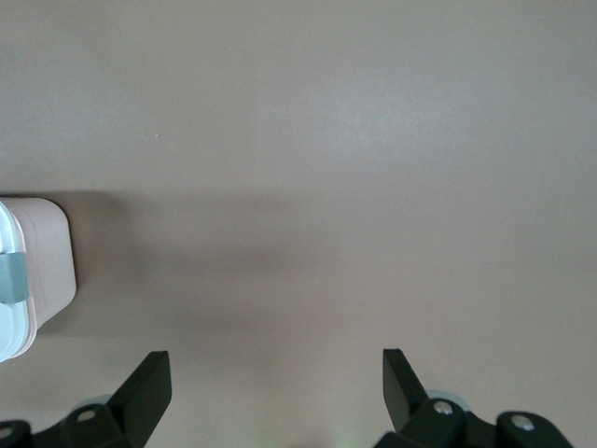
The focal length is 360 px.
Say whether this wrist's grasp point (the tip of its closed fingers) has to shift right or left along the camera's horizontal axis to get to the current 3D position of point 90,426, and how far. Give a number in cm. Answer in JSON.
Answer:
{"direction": "left", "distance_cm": 4.8}

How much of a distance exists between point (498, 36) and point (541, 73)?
85 mm

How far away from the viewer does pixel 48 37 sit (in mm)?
554

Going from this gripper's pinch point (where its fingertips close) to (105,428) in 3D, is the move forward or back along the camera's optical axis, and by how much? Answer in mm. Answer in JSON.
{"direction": "back", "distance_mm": 64}

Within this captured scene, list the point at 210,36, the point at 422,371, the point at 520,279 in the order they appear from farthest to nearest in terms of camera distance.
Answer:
the point at 422,371 > the point at 520,279 > the point at 210,36

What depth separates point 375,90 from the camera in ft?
1.793

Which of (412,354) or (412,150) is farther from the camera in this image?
(412,354)

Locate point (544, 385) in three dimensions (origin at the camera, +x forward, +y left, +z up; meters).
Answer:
(0.632, -0.431, -0.282)

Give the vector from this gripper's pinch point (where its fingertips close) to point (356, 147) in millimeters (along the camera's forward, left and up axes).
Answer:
(401, -98, 183)

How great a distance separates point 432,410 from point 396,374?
0.070 feet

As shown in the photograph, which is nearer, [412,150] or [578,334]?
[412,150]

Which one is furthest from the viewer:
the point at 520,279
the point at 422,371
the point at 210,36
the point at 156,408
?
the point at 422,371

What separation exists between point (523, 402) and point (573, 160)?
0.429 m

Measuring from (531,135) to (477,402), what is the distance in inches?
18.48

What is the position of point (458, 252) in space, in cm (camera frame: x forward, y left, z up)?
(59.1, -25.9, -4.4)

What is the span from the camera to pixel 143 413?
0.127 metres

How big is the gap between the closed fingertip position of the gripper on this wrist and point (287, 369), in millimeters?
526

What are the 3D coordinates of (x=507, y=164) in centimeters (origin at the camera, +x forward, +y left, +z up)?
(55.9, -32.3, 9.5)

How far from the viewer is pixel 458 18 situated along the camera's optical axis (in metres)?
0.521

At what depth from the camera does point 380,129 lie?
21.97 inches

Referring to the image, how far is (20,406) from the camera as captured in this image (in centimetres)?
69.7

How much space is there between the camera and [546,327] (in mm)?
610

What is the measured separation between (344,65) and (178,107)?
0.266 meters

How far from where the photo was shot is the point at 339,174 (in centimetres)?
57.5

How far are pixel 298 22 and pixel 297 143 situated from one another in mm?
175

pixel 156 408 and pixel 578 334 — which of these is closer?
pixel 156 408

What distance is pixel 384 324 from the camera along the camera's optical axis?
0.623m
